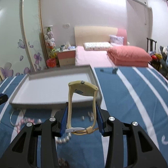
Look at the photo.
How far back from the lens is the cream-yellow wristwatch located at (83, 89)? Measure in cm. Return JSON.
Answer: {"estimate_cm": 11.8}
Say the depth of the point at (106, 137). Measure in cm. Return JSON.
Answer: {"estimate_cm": 14.7}
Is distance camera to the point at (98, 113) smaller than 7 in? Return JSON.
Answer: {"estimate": true}
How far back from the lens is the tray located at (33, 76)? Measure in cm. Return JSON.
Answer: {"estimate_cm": 35.0}
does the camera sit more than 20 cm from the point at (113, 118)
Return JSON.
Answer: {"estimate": false}
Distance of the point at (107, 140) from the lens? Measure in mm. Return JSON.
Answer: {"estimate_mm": 141}
